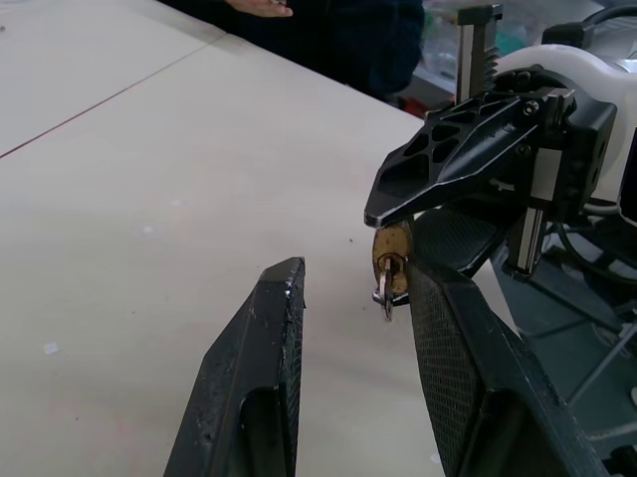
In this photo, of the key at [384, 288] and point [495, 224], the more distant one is point [495, 224].
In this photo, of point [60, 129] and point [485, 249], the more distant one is point [60, 129].
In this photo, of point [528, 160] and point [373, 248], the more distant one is point [528, 160].
